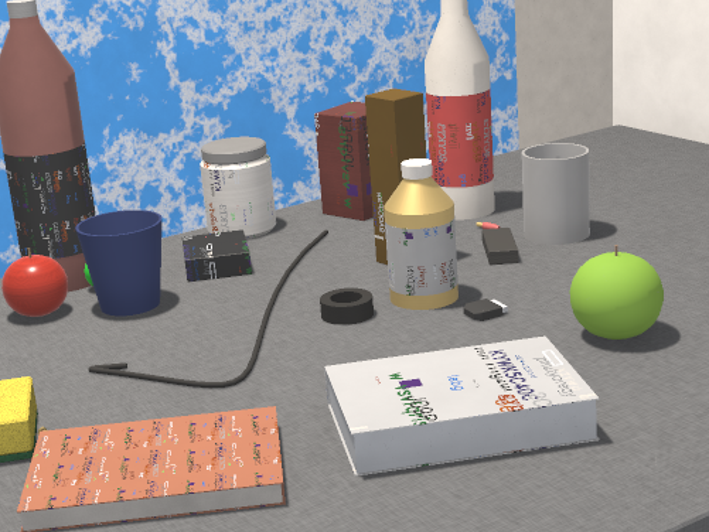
Query: Of the box located at (217, 255) and the book located at (459, 405), which has the smaller depth?
Result: The book
Query: dist the book located at (459, 405) to the box located at (217, 255)?
Result: 0.5 metres
Query: So how far away from us is the point at (467, 204) in this picture?
Result: 1.6 metres
Query: Please report the distance between the lens and the point at (191, 416).
Result: 1.1 metres
Query: Which lies at the greater depth: the point at (388, 82) or the point at (503, 228)?
Result: The point at (388, 82)
Query: How far back from the lens is the point at (211, 459)?
Result: 1.0 metres
Query: distance camera the point at (464, 99)
Result: 1.5 metres
Query: If I drew a straight line from the point at (191, 416) to the point at (388, 82), how long would it be?
Result: 1.1 metres
